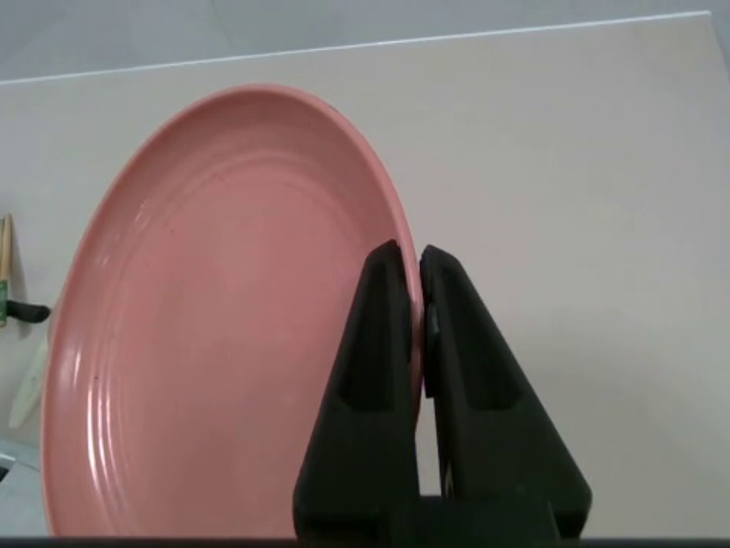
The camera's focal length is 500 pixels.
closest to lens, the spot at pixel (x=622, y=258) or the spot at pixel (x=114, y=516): The spot at pixel (x=114, y=516).
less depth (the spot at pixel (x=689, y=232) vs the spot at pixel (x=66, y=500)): The spot at pixel (x=66, y=500).
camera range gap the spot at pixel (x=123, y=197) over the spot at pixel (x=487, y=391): 9.0 cm.
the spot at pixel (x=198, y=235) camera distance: 17.2 cm.
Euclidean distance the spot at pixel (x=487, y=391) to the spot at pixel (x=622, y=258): 31.1 cm.
